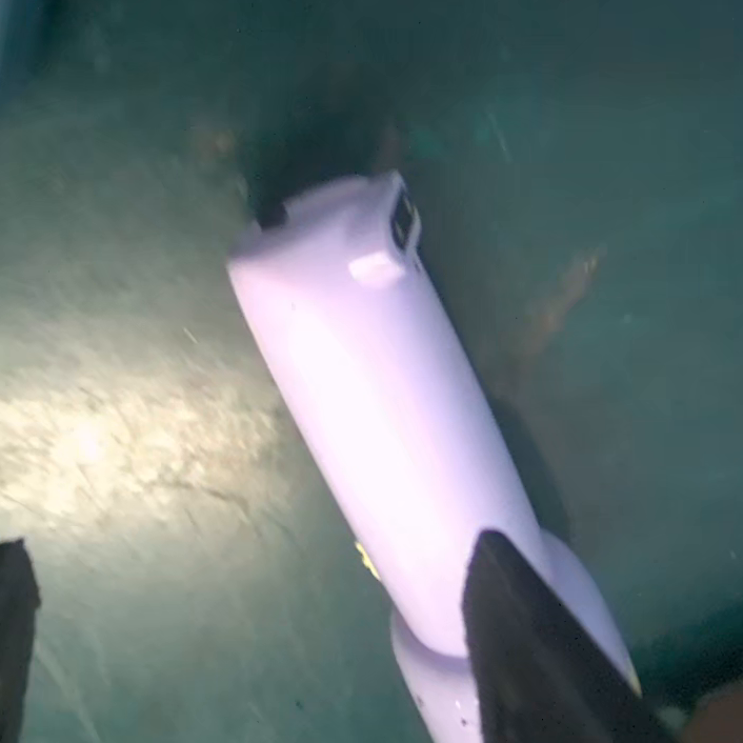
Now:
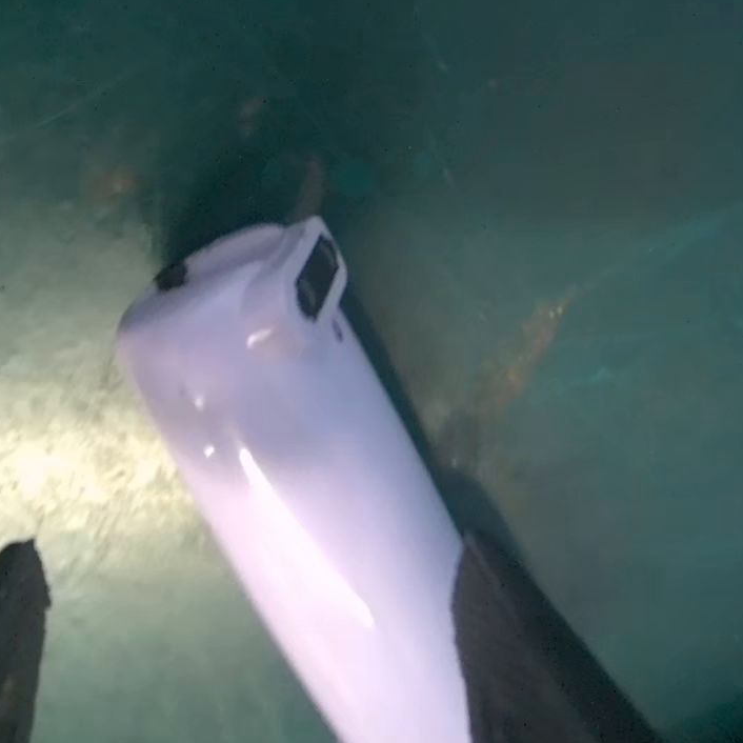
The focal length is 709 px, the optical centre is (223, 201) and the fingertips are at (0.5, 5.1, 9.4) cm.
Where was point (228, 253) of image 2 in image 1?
[323, 199]
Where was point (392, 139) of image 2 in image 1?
[457, 111]
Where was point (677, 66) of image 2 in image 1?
[702, 57]
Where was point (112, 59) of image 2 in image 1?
[222, 34]
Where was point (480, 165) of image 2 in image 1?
[532, 136]
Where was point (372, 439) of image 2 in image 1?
[440, 362]
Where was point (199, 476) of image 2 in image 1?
[292, 385]
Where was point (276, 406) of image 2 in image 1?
[368, 327]
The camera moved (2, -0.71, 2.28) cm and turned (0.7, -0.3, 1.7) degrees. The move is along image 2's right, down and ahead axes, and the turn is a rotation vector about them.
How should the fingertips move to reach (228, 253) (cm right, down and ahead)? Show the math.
In image 1: (323, 199)
Lens distortion: small
With the camera's turn undone = (323, 199) rotated by (-0.7, 0.3, -1.7) degrees = (327, 205)
Parallax in x = 327 − 228 = 99 px
Pixels from centre = 327 − 223 = 104 px
Depth = (focal length × move right − pixels from centre × move ahead) ÷ parallax = (709 × 2 − 104 × 2.28) ÷ 99 = (1418 − 237.12) ÷ 99 = 1180.88 ÷ 99 = 11.9 cm
Right of the camera = (x − centre x) × depth ÷ focal length = (228 − 223) × 11.9 ÷ 709 = 0.1 cm
Down from the camera = (y − centre y) × depth ÷ focal length = (253 − 201) × 11.9 ÷ 709 = 0.9 cm
From the fingertips = (right, down, depth) − fingertips = (0.1, 0.9, 11.9) − (0.5, 5.1, 9.4) = (-0.4, -4.2, 2.5) cm
Is that point where the fingertips would close? no
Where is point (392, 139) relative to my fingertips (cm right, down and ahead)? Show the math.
In image 1: (457, 111)
Lens distortion: small
With the camera's turn undone = (457, 111) rotated by (-0.7, 0.3, -1.7) degrees = (458, 113)
Parallax in x = 458 − 392 = 66 px
Pixels from centre = 458 − 223 = 235 px
Depth = (focal length × move right − pixels from centre × move ahead) ÷ parallax = (709 × 2 − 235 × 2.28) ÷ 66 = (1418 − 535.8) ÷ 66 = 882.2 ÷ 66 = 13.4 cm
Right of the camera = (x − centre x) × depth ÷ focal length = (392 − 223) × 13.4 ÷ 709 = 3.2 cm
Down from the camera = (y − centre y) × depth ÷ focal length = (139 − 201) × 13.4 ÷ 709 = -1.2 cm
From the fingertips = (right, down, depth) − fingertips = (3.2, -1.2, 13.4) − (0.5, 5.1, 9.4) = (2.7, -6.3, 4.0) cm
Is that point where the fingertips would close? no
